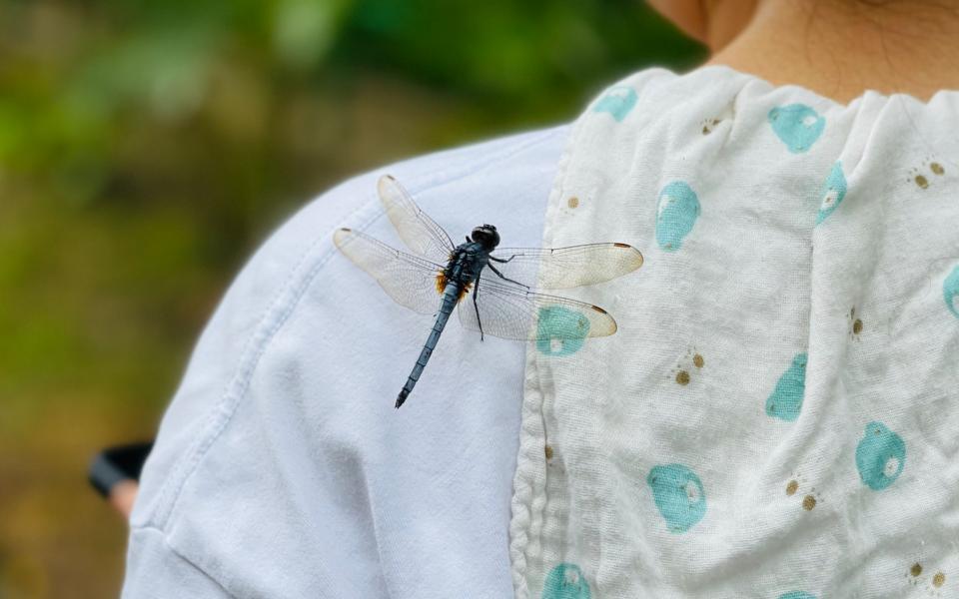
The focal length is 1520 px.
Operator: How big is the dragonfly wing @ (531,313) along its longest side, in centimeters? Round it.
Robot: 3 cm
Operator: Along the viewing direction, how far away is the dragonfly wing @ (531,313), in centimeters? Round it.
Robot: 34 cm
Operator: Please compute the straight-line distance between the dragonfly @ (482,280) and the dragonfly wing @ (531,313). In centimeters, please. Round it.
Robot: 3 cm
